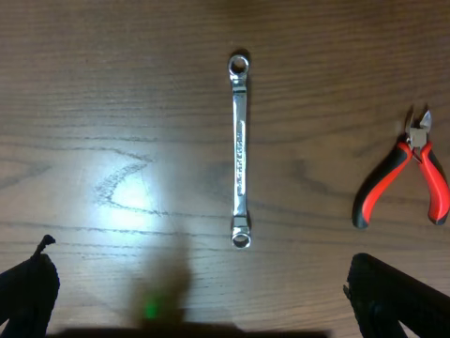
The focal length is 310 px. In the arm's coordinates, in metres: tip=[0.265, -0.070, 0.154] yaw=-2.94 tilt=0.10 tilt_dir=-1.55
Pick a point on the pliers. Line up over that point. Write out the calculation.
Pliers: at (413, 145)
Where the gripper would land: (197, 143)
Gap right in the picture ≈ 0.172 m
Gap up in the picture ≈ 0.003 m
Picture right, in the arm's axes = (cos(yaw), sin(yaw)) = (cos(-2.94), sin(-2.94)) = (-0.980, -0.200)
Picture up, in the arm's axes = (-sin(yaw), cos(yaw)) = (0.200, -0.980)
Move = gap right × picture right + gap up × picture up = 0.172 × (-0.980, -0.200) + 0.003 × (0.200, -0.980) = (-0.168, -0.037) m
Target = tip + move = (0.265, -0.070) + (-0.168, -0.037) = (0.097, -0.107) m
Length of the move = √((-0.168)² + (-0.037)²) = 0.172 m
Lined up already (within 0.02 m)? 0.172 ≥ 0.02, so no
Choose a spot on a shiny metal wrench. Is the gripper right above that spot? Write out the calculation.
Shiny metal wrench: at (238, 65)
Where the gripper would land: (197, 143)
Gap right in the picture ≈ 0.031 m
Gap up in the picture ≈ 0.062 m
Picture right, in the arm's axes = (cos(yaw), sin(yaw)) = (cos(-2.94), sin(-2.94)) = (-0.980, -0.200)
Picture up, in the arm's axes = (-sin(yaw), cos(yaw)) = (0.200, -0.980)
Move = gap right × picture right + gap up × picture up = 0.031 × (-0.980, -0.200) + 0.062 × (0.200, -0.980) = (-0.018, -0.067) m
Target = tip + move = (0.265, -0.070) + (-0.018, -0.067) = (0.247, -0.137) m
Length of the move = √((-0.018)² + (-0.067)²) = 0.069 m
Lined up (within 0.02 m)? 0.069 ≥ 0.02, so no
